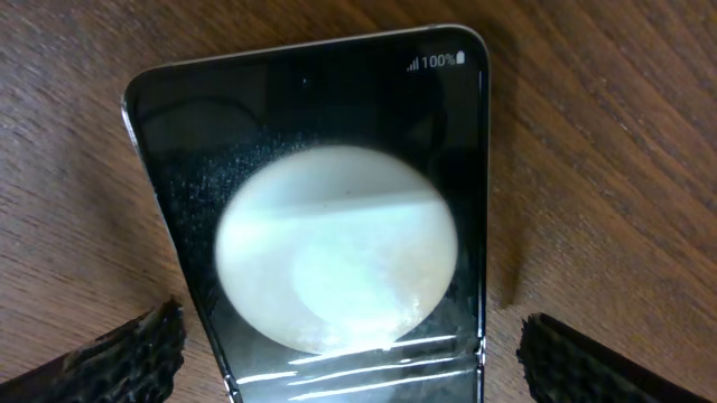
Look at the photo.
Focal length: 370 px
Q1. How far in the gripper's pointing direction does the phone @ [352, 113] lie beyond the fingertips? Report lengths in centimeters. Answer in JSON.
A1. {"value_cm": 0.6}

Q2. Alignment to the phone, two components please: lateral and vertical. Report lengths in centimeters. Answer in JSON. Positive means right and up.
A2. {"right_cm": -0.1, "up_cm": 5.5}

